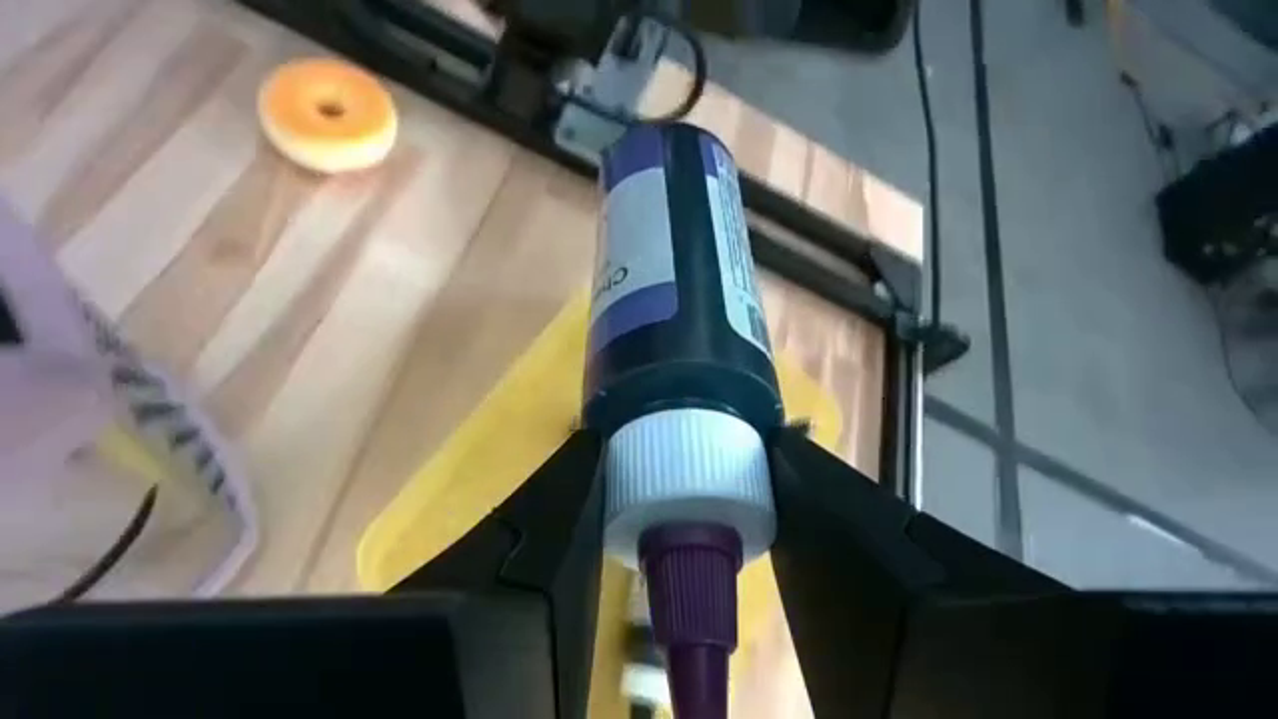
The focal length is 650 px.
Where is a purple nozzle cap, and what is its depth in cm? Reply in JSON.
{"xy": [689, 552], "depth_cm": 8.9}
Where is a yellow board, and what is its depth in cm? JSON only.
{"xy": [512, 432], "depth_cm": 40.8}
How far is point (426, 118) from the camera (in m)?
0.490
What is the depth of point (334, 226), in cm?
42.3
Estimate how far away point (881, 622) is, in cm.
6.5
